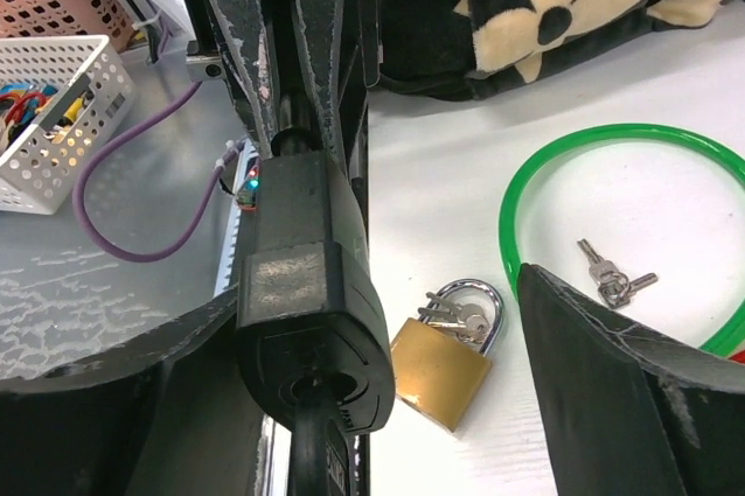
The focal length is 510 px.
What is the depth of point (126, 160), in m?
0.569
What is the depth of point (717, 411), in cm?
5.4
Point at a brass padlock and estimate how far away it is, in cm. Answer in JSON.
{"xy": [440, 367], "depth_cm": 32.6}
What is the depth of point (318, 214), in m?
0.104
